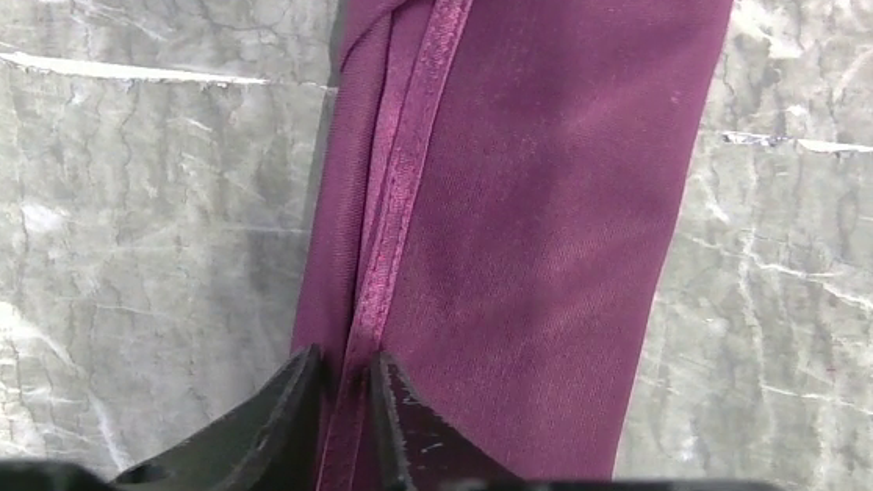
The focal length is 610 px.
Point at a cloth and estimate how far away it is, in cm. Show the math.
Position in the image: (523, 94)
Edge pixels: (308, 258), (649, 307)
Size in the image = sqrt((649 - 308)^2 + (307 - 258)^2) = 345 px
True size: about 9.0 cm
Distance = focal length * true size / size in the image = 610 * 9.0 / 345 = 15.9 cm
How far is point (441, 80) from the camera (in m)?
0.143
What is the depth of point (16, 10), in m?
0.145
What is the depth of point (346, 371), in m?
0.149
